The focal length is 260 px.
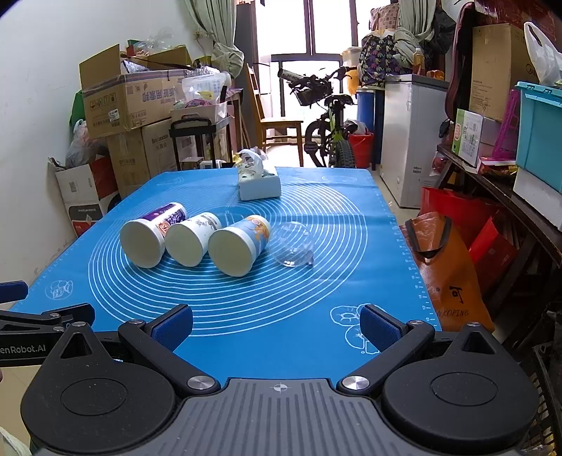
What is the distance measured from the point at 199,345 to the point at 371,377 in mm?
252

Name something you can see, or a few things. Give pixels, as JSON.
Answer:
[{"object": "clear cup", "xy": [291, 246]}]

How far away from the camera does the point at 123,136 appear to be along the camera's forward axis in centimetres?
90.9

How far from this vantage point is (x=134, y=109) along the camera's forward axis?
80.4 cm

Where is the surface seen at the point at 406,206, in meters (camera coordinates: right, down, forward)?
(0.807, -0.256, 1.553)

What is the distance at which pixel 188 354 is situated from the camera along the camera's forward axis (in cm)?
25.9

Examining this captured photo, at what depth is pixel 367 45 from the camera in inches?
62.88

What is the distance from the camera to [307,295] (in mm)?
332

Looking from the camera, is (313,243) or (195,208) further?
(195,208)

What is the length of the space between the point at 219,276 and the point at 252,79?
2043 millimetres

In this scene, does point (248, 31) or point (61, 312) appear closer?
point (61, 312)

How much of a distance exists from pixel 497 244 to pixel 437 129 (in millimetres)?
885

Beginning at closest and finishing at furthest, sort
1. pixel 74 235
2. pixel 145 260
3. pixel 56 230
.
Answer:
1. pixel 145 260
2. pixel 56 230
3. pixel 74 235

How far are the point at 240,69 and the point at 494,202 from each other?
1.888 meters

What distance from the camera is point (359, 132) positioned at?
83.26 inches

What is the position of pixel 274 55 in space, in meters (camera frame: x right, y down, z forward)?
(-0.088, -2.291, 2.552)

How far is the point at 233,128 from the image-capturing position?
192.9cm

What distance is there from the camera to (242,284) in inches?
13.90
